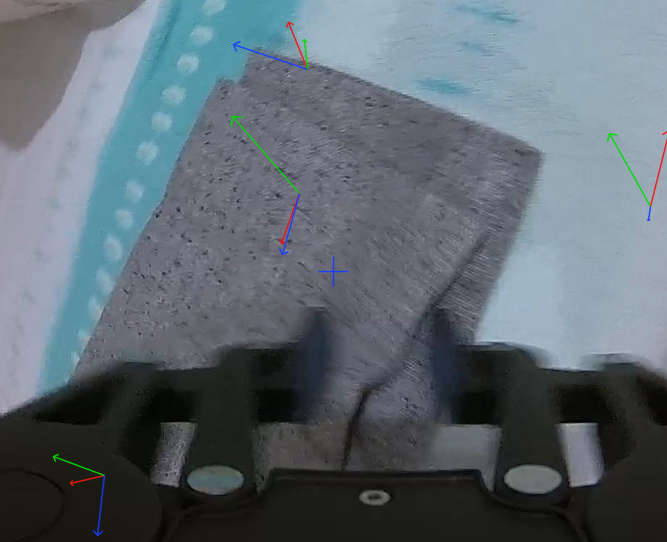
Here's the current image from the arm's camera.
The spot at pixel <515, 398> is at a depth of 3 in.
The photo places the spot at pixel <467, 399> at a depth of 3 in.
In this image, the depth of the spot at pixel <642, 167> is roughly 6 in.
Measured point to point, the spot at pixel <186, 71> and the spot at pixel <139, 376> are 8 in apart.
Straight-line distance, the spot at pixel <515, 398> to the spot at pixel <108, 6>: 13 in.
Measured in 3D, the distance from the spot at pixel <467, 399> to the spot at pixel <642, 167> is 4 in.
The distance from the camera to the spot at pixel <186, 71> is 10 in.
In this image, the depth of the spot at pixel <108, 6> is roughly 11 in.
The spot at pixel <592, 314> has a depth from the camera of 6 in.
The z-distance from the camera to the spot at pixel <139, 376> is 3 in.
